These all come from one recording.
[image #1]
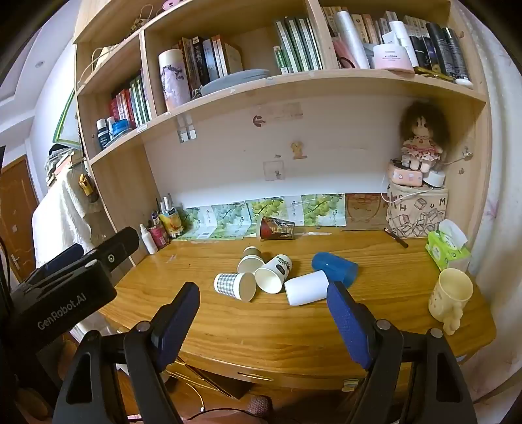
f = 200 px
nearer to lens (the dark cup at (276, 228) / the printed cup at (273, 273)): the printed cup
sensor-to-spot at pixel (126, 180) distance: 64.2 cm
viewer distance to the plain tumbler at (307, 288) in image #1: 39.4 cm
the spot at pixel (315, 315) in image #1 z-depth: 38.3 cm
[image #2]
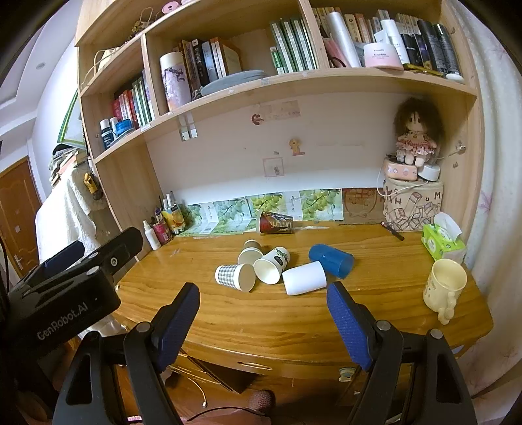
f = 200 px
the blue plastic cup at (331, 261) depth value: 43.3 cm
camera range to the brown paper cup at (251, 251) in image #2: 51.7 cm
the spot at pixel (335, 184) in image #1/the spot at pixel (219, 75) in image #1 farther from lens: the spot at pixel (335, 184) in image #1
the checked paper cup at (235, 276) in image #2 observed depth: 44.9 cm
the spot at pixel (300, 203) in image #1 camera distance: 70.4 cm
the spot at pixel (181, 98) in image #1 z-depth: 35.2 cm
